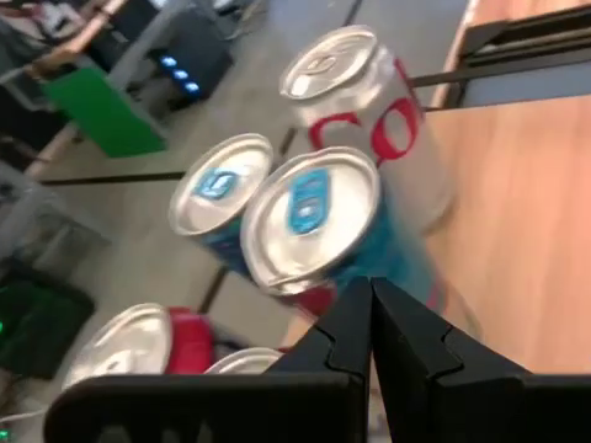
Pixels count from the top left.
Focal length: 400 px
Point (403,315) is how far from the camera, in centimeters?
7.8
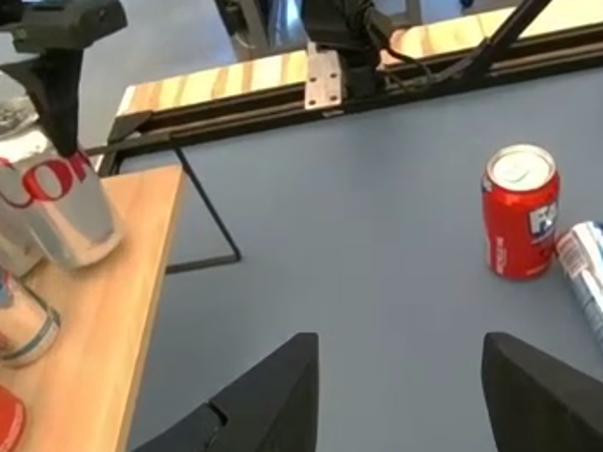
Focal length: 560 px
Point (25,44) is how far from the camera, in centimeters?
36.7
